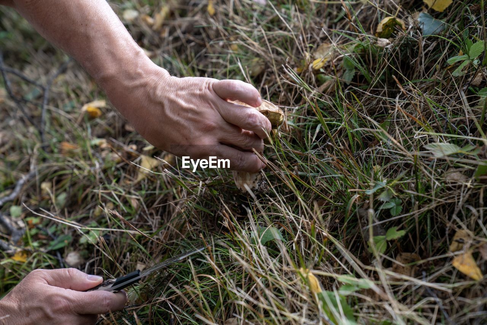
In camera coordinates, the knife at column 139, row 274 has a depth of 400 mm.
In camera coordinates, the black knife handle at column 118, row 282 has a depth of 401 mm.
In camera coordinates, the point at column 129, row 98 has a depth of 415 mm.
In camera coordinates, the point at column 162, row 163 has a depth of 518 mm.
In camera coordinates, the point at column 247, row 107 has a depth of 391 mm.
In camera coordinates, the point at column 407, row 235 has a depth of 356 mm.
